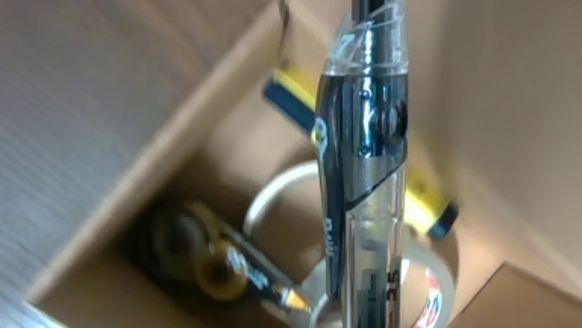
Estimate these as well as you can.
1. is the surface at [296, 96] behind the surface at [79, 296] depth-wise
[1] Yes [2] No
1
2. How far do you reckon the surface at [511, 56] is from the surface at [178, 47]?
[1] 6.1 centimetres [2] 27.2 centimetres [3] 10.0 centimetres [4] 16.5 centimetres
4
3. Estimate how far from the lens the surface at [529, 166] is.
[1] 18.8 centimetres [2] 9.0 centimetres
1
